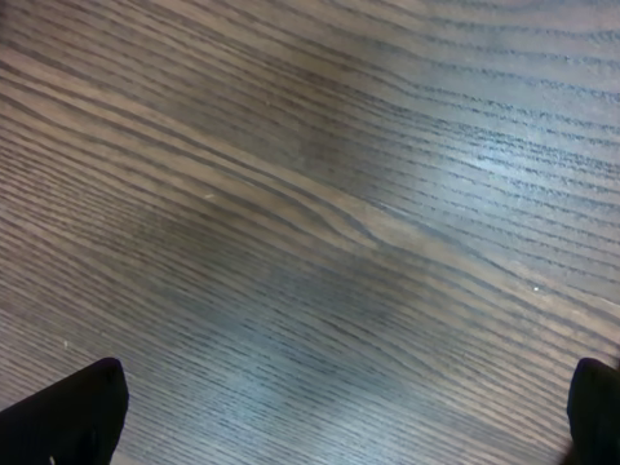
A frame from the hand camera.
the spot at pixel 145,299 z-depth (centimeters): 19.8
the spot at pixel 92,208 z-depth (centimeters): 19.5
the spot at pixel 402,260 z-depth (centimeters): 17.8
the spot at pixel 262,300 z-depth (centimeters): 19.0
